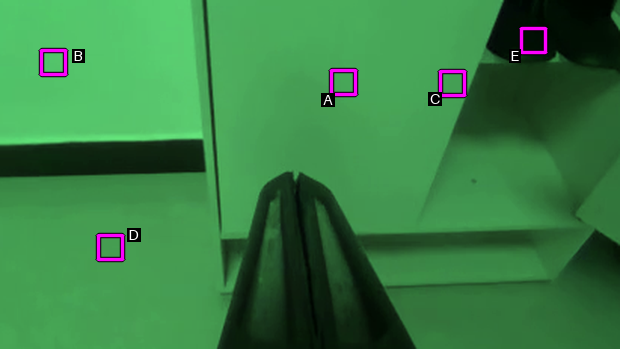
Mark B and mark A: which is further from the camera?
mark B
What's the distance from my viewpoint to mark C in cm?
39.1
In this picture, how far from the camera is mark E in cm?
45.3
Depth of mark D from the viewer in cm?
58.6
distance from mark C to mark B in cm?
44.2
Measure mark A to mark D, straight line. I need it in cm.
38.0
